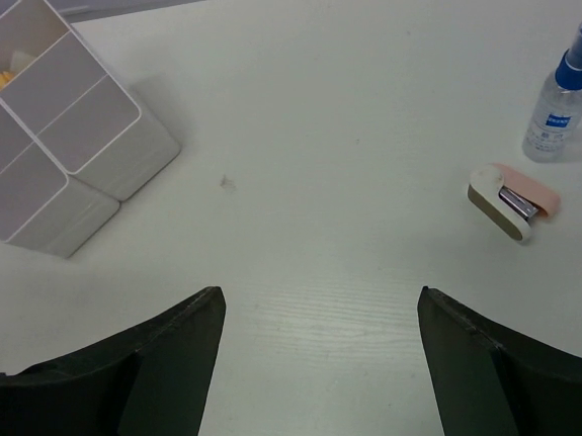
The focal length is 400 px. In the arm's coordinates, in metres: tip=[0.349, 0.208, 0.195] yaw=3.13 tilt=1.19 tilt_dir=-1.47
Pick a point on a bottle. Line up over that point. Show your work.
Bottle: at (568, 90)
Spot straight below the gripper: (385, 339)
Gap right in the picture ≈ 0.136 m
Gap up in the picture ≈ 0.145 m
Picture right, in the arm's axes = (cos(yaw), sin(yaw)) = (cos(3.13), sin(3.13)) = (-1.000, 0.012)
Picture up, in the arm's axes = (-sin(yaw), cos(yaw)) = (-0.012, -1.000)
Move = gap right * picture right + gap up * picture up = 0.136 * (-1.000, 0.012) + 0.145 * (-0.012, -1.000) = (-0.138, -0.143) m
Goal = tip + move = (0.349, 0.208) + (-0.138, -0.143) = (0.211, 0.065) m
Length of the move = sqrt((-0.138)^2 + (-0.143)^2) = 0.199 m
Lined up to begin with (within 0.02 m)? 0.199 >= 0.02, so no
